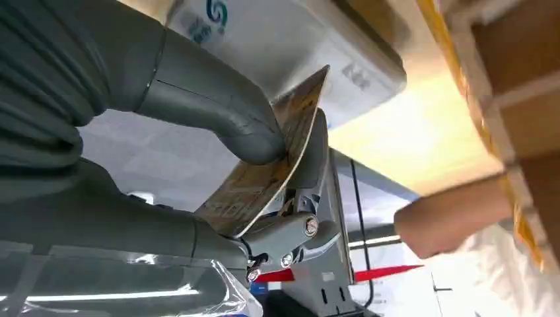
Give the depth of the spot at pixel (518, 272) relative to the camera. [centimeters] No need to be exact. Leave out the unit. 47
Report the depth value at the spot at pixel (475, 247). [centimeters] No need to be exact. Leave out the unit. 47
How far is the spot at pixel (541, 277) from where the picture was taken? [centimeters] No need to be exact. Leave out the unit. 47
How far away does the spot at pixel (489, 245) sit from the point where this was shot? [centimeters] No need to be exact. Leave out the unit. 47
